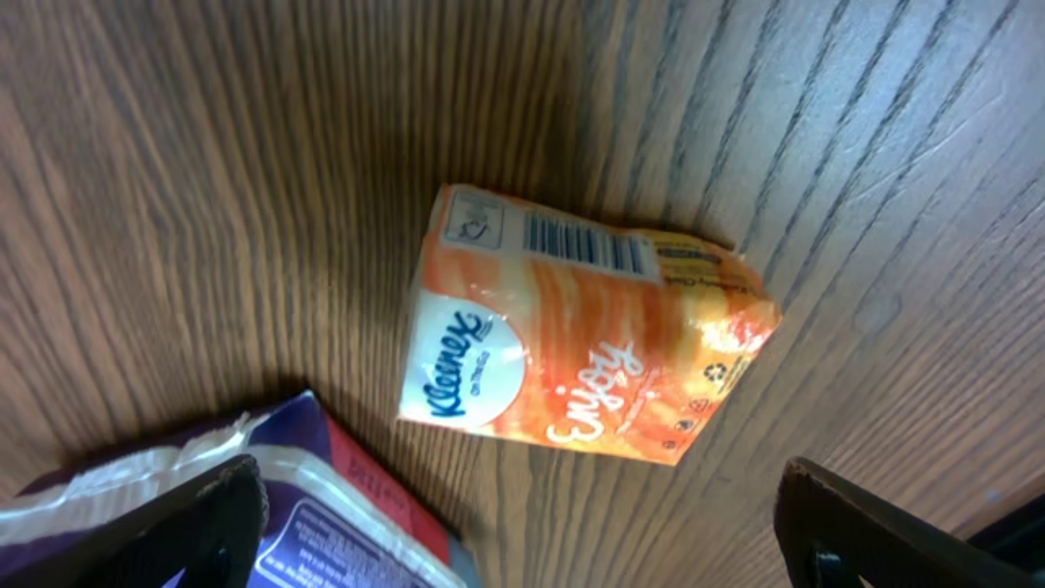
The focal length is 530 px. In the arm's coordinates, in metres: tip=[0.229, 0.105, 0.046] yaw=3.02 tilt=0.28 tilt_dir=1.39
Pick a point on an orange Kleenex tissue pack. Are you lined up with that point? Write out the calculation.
Orange Kleenex tissue pack: pixel (593, 327)
Where the gripper would land: (519, 387)
Offset right in the image ≈ 0.014 m
Offset up in the image ≈ 0.015 m
Image right, in the arm's axes = (cos(yaw), sin(yaw)) = (cos(3.02), sin(3.02)) = (-0.993, 0.121)
Image up, in the arm's axes = (-sin(yaw), cos(yaw)) = (-0.121, -0.993)
Move = offset right × image right + offset up × image up = 0.014 × (-0.993, 0.121) + 0.015 × (-0.121, -0.993) = (-0.016, -0.013) m
New position = tip + move = (0.229, 0.105) + (-0.016, -0.013) = (0.213, 0.092) m
Length of the move = √((-0.016)² + (-0.013)²) = 0.021 m
Lined up (within 0.02 m)? 0.021 ≥ 0.02, so no
